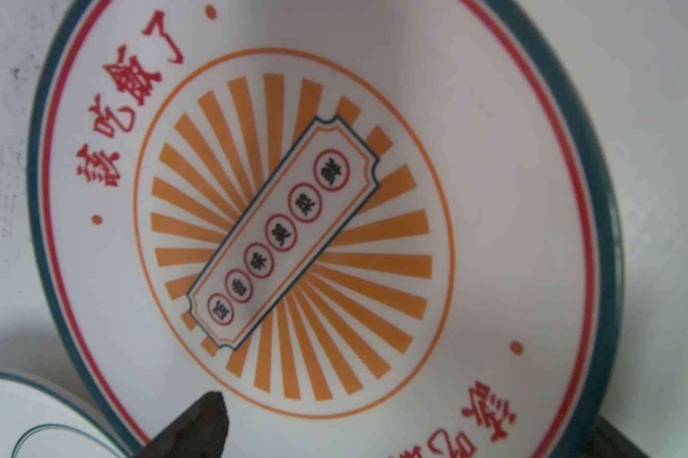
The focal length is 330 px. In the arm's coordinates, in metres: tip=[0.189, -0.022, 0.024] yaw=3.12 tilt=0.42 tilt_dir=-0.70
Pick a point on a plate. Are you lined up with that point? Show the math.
Plate: at (323, 214)
Going straight down, the gripper lands at: (395, 382)
Gap right in the image ≈ -0.023 m
Gap up in the image ≈ 0.050 m
Image right, in the arm's axes = (cos(yaw), sin(yaw)) = (cos(3.12), sin(3.12)) = (-1.000, 0.022)
Image up, in the arm's axes = (-sin(yaw), cos(yaw)) = (-0.022, -1.000)
Move = gap right × image right + gap up × image up = -0.023 × (-1.000, 0.022) + 0.050 × (-0.022, -1.000) = (0.022, -0.051) m
Goal = tip + move = (0.189, -0.022) + (0.022, -0.051) = (0.211, -0.073) m
Distance to move = √(0.022² + (-0.051)²) = 0.056 m
Lined up (within 0.02 m)? 0.056 ≥ 0.02, so no
